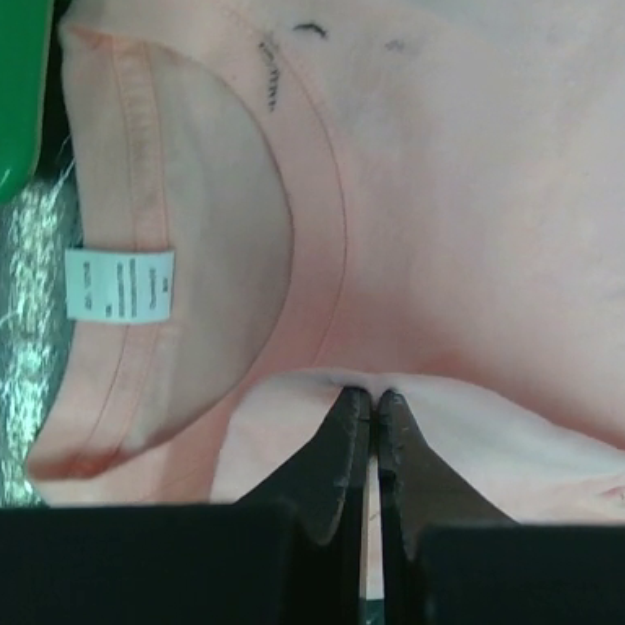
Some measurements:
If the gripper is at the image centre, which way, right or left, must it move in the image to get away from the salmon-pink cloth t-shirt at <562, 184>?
left

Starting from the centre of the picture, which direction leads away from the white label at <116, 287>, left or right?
right

